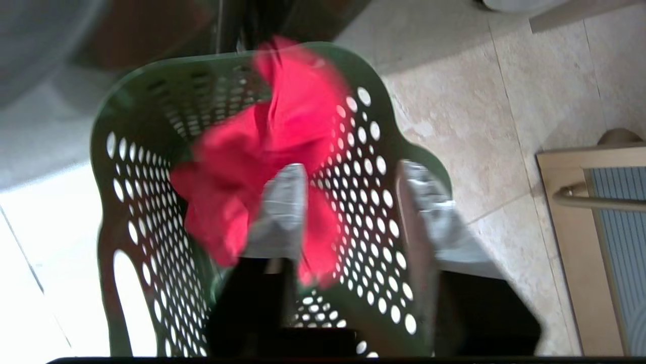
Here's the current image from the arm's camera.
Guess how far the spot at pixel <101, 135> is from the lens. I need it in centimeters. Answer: 27.1
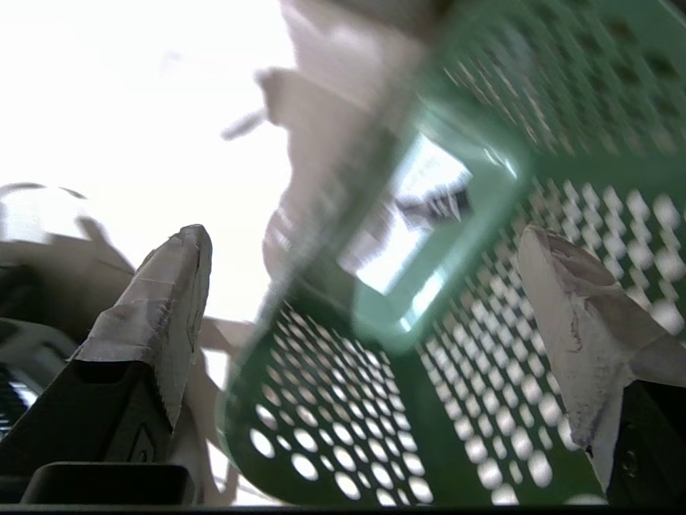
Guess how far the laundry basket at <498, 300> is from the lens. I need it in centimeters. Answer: 53.6
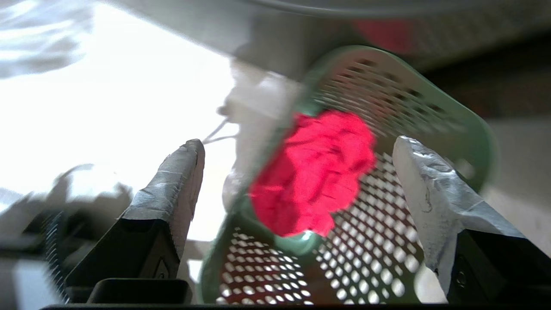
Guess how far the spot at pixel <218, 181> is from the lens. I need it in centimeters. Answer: 62.6
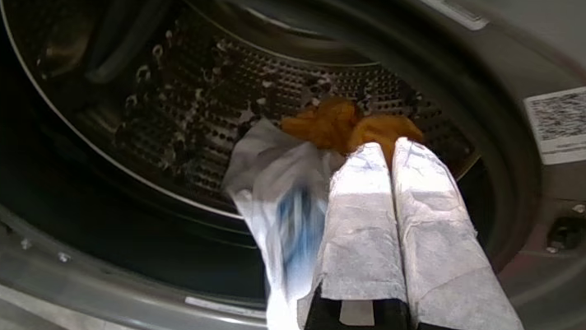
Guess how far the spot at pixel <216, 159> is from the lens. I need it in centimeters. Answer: 60.1
